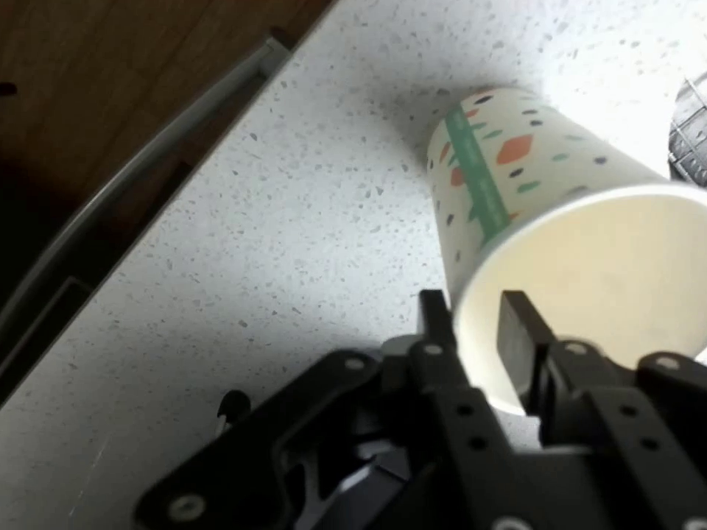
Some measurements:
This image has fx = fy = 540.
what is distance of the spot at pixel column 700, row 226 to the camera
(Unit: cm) 14.9 centimeters.
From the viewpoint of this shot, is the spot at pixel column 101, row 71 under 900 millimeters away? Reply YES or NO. NO.
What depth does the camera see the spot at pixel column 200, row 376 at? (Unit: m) 0.344 meters.
